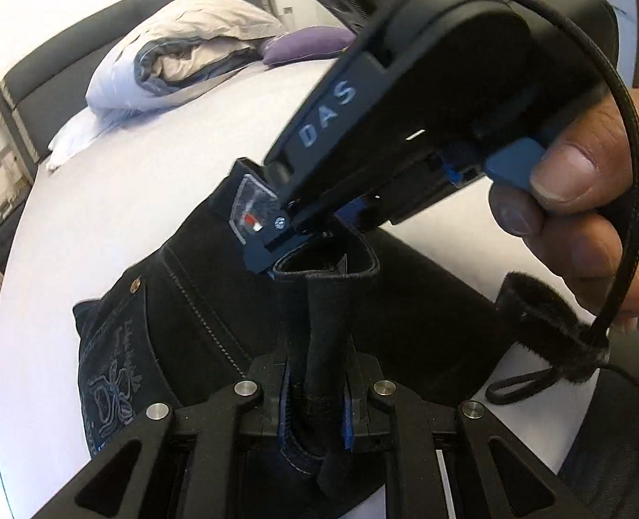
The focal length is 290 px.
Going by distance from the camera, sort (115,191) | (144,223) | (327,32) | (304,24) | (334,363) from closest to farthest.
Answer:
1. (334,363)
2. (144,223)
3. (115,191)
4. (327,32)
5. (304,24)

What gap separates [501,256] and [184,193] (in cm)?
39.2

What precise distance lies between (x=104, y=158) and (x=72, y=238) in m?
0.38

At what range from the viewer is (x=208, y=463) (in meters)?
0.05

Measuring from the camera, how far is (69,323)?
239 millimetres

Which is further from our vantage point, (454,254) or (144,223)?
(144,223)

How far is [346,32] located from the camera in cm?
87.0

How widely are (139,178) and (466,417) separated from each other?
555mm

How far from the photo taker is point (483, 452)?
0.05 metres

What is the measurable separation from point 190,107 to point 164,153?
1.112ft

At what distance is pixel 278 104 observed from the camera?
1.831ft

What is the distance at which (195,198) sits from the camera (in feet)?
1.16

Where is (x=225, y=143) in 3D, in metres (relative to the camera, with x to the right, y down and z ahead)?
(-0.164, -0.203, 0.460)

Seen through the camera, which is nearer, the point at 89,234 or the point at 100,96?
the point at 89,234

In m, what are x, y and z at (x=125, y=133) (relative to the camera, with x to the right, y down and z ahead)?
(-0.627, -0.407, 0.719)

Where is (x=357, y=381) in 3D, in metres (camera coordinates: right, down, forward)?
(0.012, 0.039, 0.086)

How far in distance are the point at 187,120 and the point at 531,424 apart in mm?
819

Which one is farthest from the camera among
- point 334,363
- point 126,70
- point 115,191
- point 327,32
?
point 327,32

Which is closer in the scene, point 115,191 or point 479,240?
point 479,240

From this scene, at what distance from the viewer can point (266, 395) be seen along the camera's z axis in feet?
0.27

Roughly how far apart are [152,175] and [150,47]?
58.8 centimetres

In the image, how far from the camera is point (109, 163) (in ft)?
1.82

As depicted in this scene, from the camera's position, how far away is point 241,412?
73 mm
